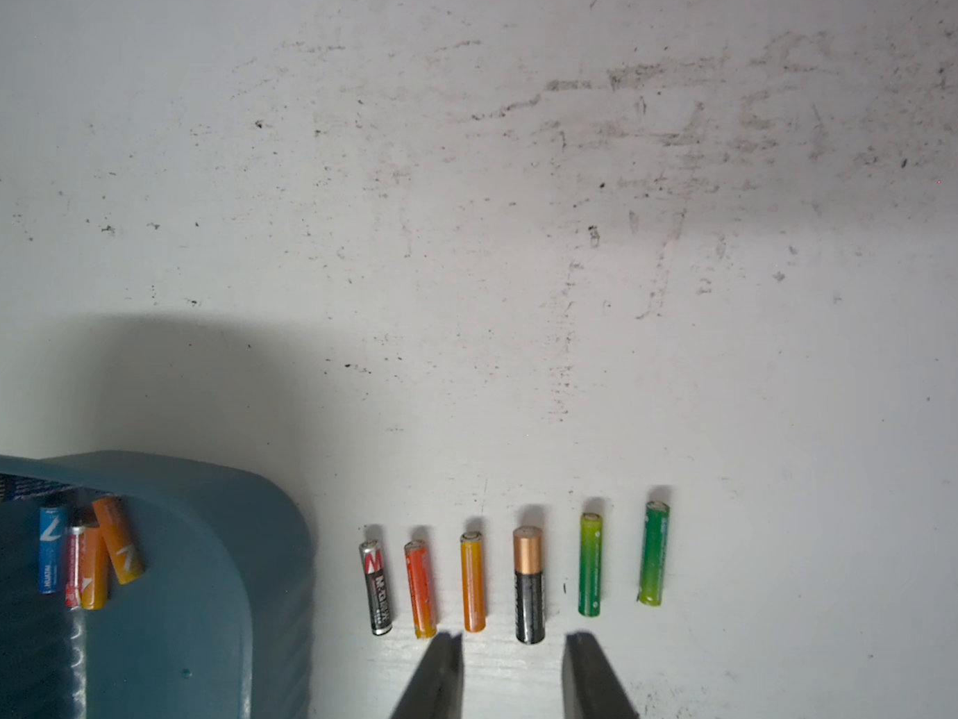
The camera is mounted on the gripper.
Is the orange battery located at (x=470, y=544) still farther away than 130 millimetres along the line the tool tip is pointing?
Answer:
no
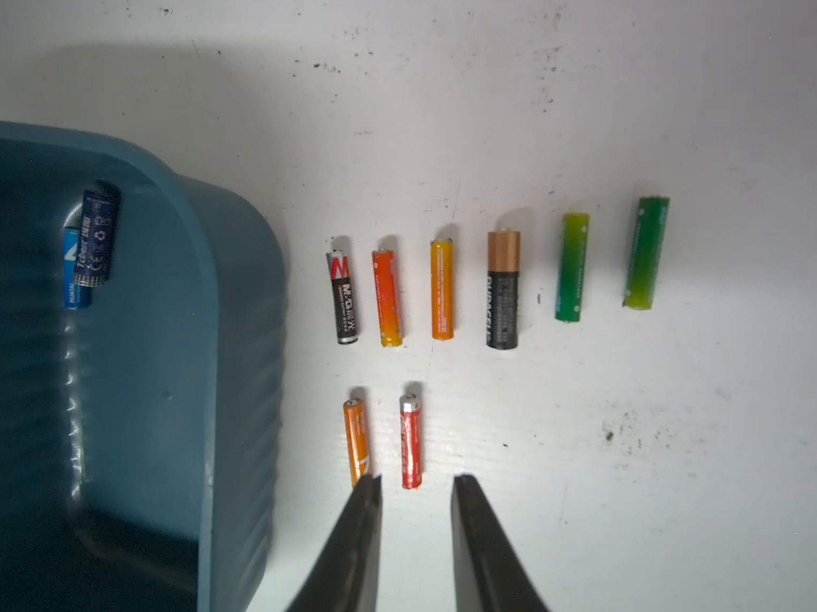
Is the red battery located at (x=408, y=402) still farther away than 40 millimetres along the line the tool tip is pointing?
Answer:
yes
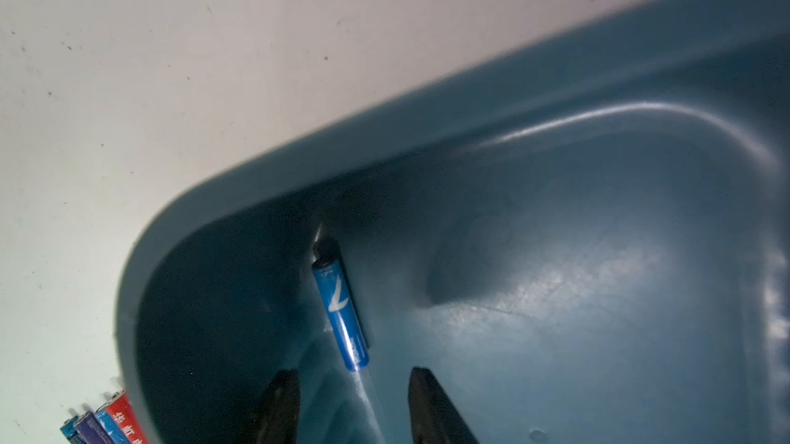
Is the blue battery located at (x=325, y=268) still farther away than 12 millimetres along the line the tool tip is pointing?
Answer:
yes
